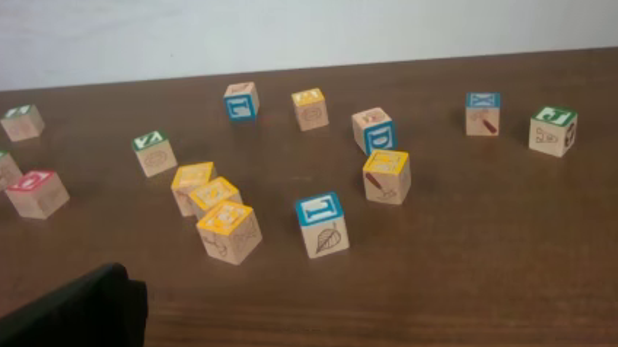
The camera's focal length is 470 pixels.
Operator: With the gripper opened to 2.2 inches, will the cube located at (551, 140) fit between the fingers?
A: No
B: Yes
Robot: B: Yes
Operator: How far should the jaws open to grab the block located at (321, 220)?
A: 1 inch
B: 2 inches
Robot: A: 1 inch
Operator: Who's farther from the camera here, the block located at (321, 220) or the cube located at (551, 140)?
A: the cube
B: the block
Robot: A: the cube
